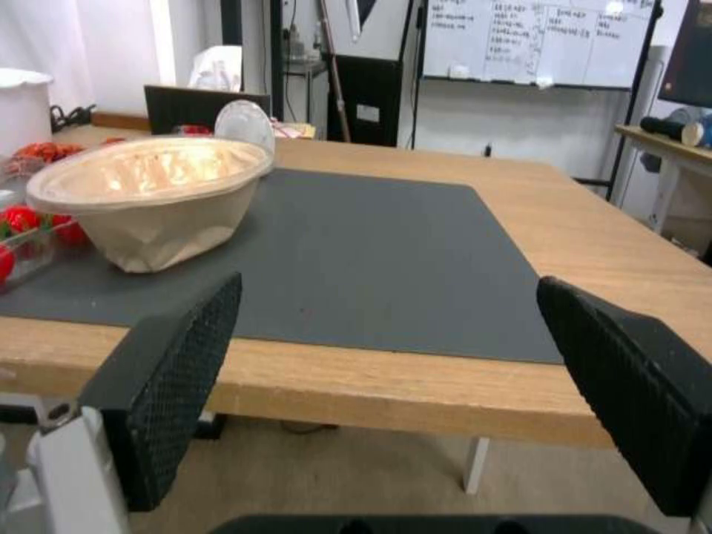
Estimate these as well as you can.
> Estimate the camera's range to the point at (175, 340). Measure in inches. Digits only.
3.0
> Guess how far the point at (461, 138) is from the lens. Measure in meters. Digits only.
2.837
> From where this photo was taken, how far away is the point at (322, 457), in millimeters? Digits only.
1098
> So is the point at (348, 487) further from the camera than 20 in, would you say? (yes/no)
yes
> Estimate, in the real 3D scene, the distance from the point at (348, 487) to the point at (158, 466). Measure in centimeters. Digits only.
105.8
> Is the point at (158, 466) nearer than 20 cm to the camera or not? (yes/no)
yes
